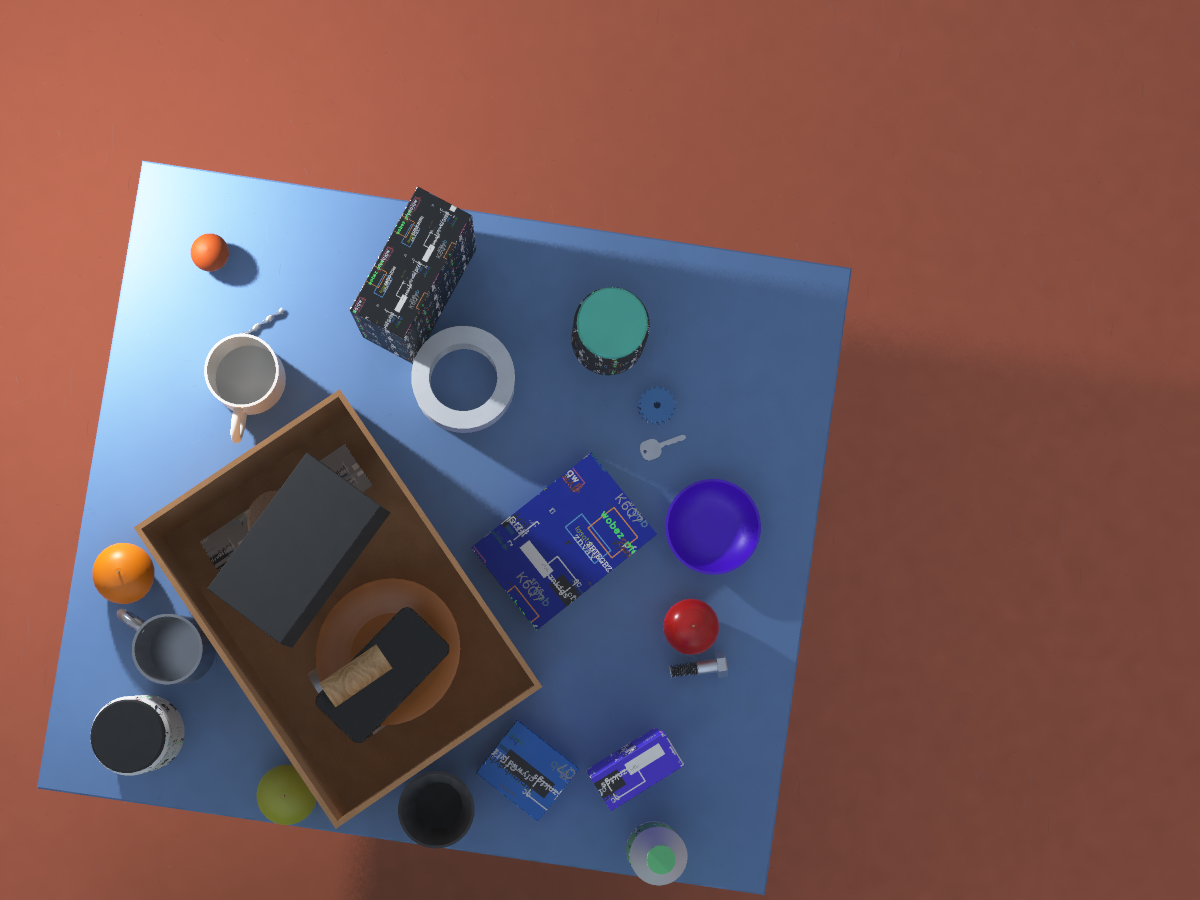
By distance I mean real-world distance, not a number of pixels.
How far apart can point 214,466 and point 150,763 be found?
0.35 m

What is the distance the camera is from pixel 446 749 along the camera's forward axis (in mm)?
2481

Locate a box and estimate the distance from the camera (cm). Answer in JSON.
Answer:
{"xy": [298, 551], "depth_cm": 249.0}

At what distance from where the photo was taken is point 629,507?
265.0 centimetres

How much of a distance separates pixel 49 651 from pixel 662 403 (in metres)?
1.09

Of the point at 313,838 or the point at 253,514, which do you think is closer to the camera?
the point at 253,514

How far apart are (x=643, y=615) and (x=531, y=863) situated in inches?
29.39

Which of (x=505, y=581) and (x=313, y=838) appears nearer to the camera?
(x=505, y=581)

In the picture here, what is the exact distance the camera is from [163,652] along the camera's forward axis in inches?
104.15

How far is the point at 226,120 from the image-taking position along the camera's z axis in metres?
3.37

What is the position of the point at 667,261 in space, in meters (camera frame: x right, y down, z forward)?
(0.077, -0.215, 2.708)

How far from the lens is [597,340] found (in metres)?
2.56

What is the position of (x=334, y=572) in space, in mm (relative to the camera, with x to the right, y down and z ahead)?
(-278, 128, 2487)

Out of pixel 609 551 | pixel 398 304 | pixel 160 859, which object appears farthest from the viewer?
pixel 160 859

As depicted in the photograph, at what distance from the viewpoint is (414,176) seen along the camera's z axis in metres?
3.38

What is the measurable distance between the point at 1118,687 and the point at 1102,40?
928mm

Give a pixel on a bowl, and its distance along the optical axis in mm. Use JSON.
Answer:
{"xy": [713, 526], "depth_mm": 2678}

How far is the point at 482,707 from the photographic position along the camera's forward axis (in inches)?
104.42

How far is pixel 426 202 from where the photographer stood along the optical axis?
2.49 metres
